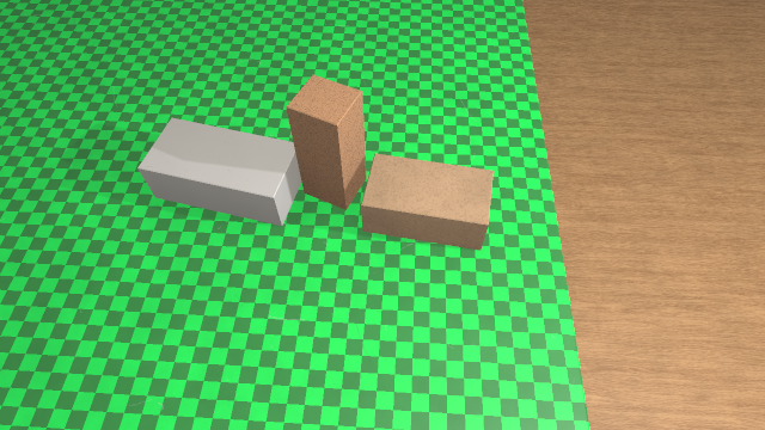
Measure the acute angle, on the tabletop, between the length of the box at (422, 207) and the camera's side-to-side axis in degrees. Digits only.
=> 11
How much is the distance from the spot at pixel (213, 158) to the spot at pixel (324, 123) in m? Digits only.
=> 0.130
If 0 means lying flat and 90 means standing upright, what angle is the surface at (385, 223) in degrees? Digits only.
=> 90
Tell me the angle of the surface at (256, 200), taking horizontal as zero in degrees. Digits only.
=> 89
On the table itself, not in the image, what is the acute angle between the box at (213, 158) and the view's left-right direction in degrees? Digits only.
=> 15
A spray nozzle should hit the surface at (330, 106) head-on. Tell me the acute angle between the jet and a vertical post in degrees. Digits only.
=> 0
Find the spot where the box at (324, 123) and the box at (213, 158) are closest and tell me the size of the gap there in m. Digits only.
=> 0.007
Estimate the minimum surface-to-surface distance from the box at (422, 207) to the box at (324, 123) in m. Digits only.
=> 0.009
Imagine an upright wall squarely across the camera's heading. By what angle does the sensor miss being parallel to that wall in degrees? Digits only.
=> 56
